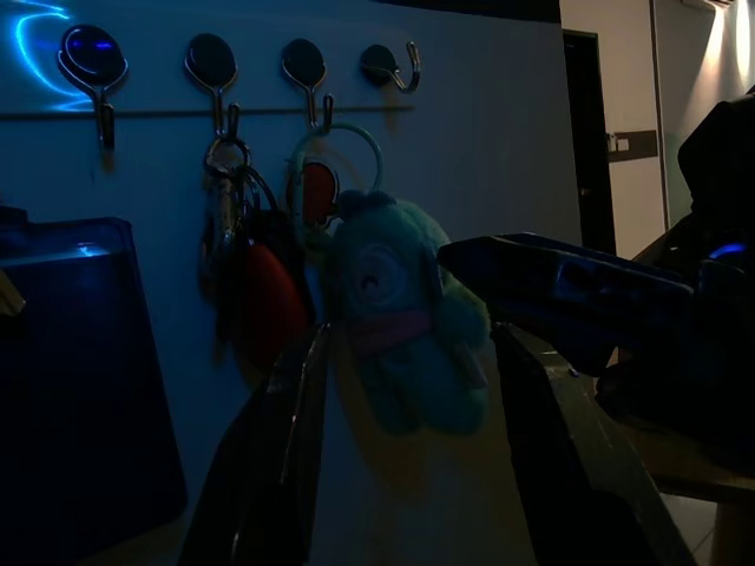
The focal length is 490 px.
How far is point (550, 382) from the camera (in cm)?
8.1
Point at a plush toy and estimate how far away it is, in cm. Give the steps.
Pixel: (415, 321)
Endpoints: (358, 192), (460, 434)
Span in the image = sqrt((460 - 358)^2 + (434 - 192)^2) = 263 px
True span ≈ 9.6 cm
Depth = focal length * true span / span in the image = 490 * 9.6 / 263 = 17.9 cm
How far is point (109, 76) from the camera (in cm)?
15.0
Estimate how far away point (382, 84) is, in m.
0.228
